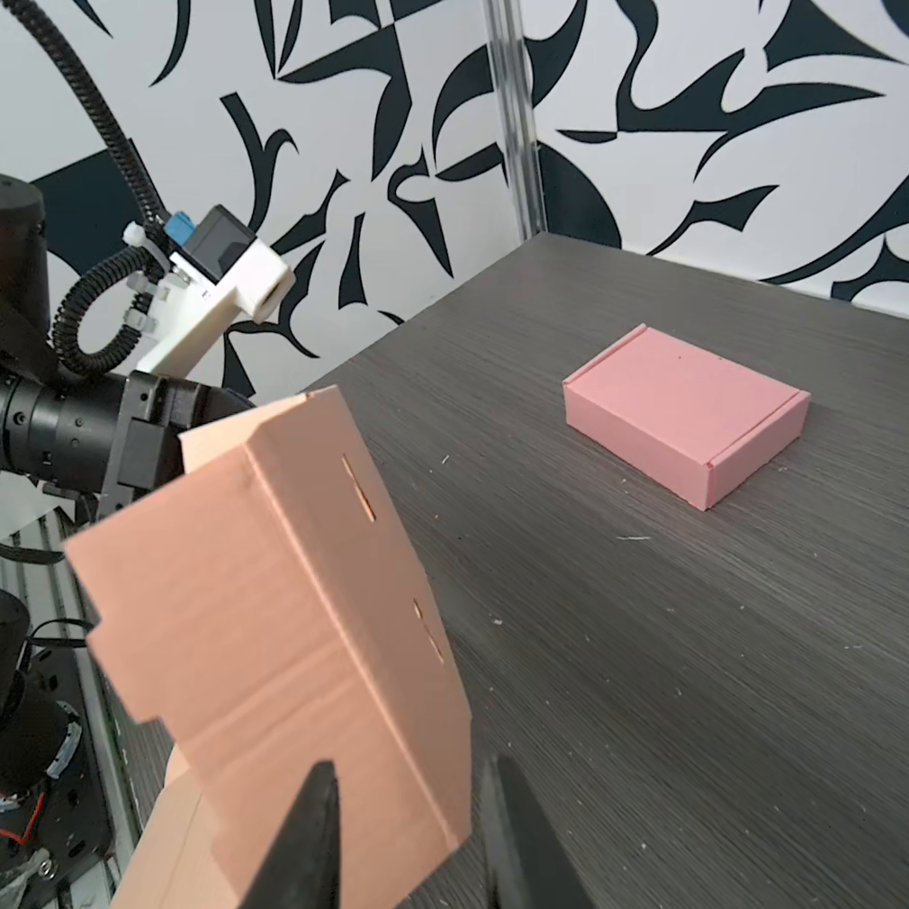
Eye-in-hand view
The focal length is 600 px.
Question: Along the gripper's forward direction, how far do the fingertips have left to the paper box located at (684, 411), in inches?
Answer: Approx. 14.2 in.

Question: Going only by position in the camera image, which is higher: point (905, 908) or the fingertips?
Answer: The fingertips.

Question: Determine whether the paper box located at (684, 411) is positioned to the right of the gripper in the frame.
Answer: yes

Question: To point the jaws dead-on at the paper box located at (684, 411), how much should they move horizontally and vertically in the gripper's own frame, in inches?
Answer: Right 8.3 in and down 4.0 in.

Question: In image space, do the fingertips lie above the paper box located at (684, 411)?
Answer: No.

